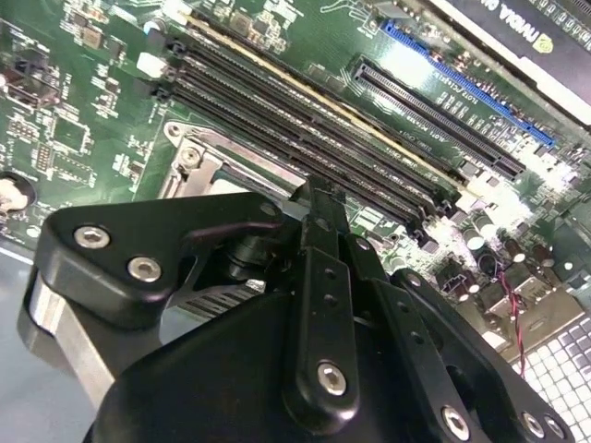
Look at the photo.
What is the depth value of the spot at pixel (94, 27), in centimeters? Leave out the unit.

15.2

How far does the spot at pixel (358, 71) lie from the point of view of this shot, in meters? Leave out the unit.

0.145

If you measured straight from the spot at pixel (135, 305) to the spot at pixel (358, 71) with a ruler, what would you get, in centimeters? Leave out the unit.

12.2

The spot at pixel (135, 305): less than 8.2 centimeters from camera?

Yes.

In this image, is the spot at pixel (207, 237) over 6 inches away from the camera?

No.

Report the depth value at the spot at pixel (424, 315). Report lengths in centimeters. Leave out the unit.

10.6

